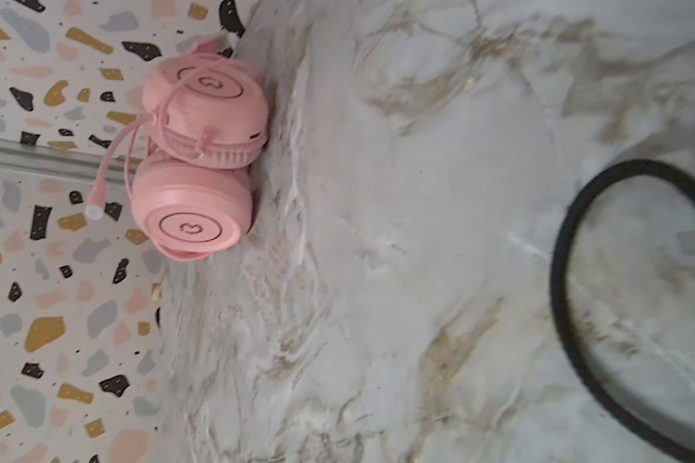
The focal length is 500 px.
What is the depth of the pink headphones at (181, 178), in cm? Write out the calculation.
Actual span ~ 15.9 cm
Edges: (156, 247), (226, 58)
Span in pixels = sqrt((226 - 156)**2 + (247 - 58)**2) = 202 px
Distance = focal length * actual span / span in pixels = 500 * 15.9 / 202 = 39.4 cm
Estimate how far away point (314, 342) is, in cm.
32.4
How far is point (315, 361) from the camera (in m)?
0.319
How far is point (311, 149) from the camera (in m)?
0.347
